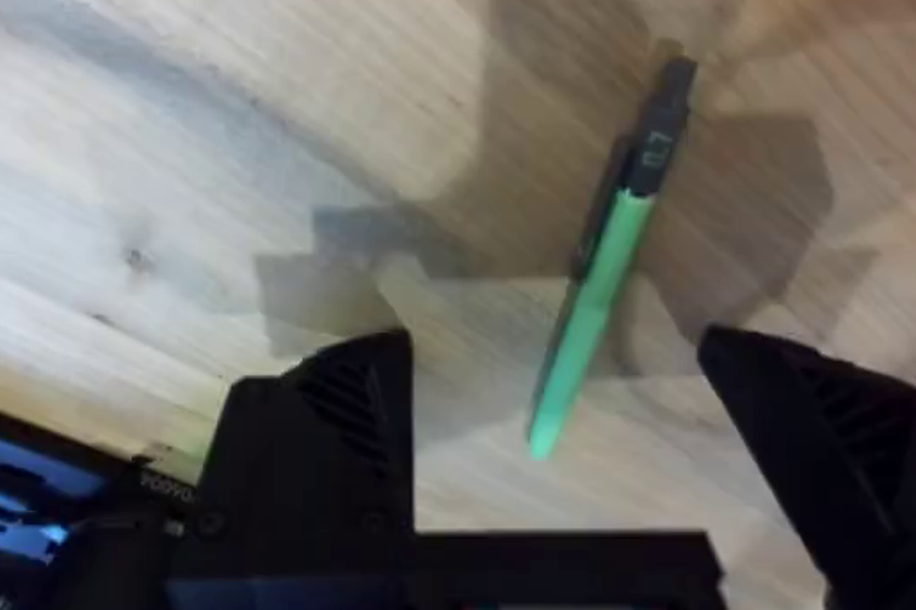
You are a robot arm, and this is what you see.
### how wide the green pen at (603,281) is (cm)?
1.5cm

